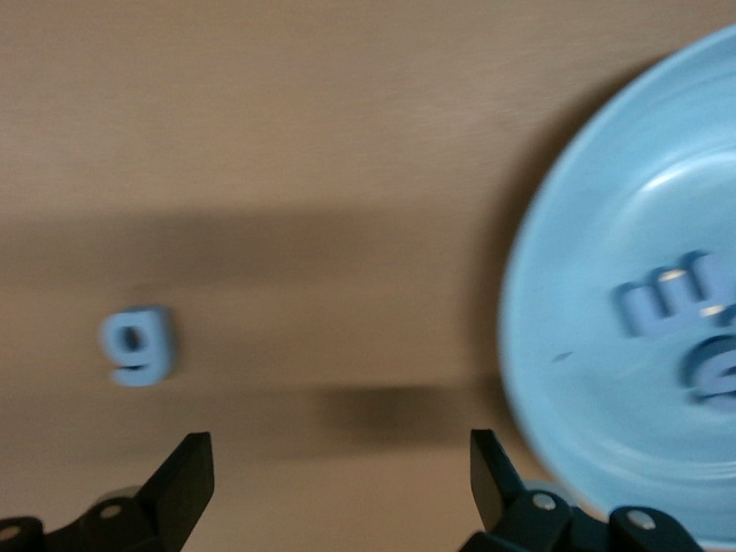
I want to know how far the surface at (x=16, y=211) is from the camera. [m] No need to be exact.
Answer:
About 0.18 m.
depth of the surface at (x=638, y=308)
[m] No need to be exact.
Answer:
About 0.17 m.
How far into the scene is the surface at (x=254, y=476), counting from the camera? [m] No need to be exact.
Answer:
About 0.20 m.
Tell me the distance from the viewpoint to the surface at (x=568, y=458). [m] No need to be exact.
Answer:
About 0.18 m.
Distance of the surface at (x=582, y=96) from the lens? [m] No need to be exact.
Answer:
About 0.16 m.
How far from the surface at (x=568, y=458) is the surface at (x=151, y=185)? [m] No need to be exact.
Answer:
About 0.20 m.
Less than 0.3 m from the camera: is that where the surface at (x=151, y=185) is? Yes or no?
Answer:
Yes.
